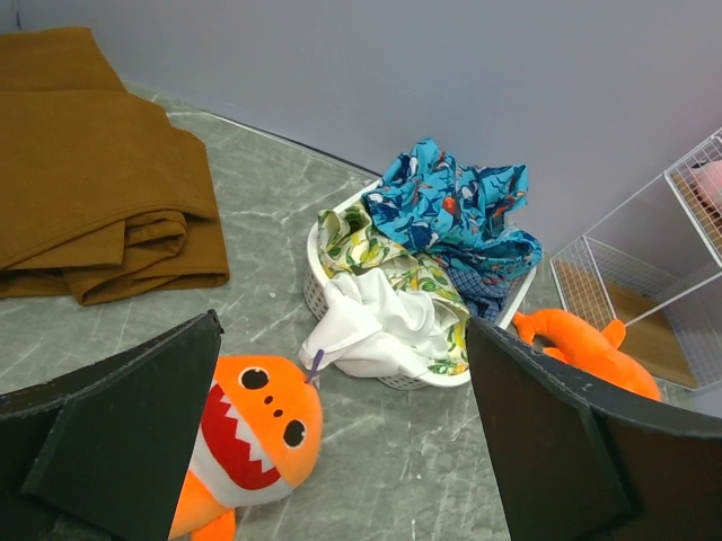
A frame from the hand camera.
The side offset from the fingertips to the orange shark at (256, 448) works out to 7 centimeters to the left.
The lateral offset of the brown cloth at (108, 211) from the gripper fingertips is 22 centimeters to the left.
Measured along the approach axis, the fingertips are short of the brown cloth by 21 centimeters.
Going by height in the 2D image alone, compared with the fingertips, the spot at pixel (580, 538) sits lower.
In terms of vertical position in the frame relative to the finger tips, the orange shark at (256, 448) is further down.
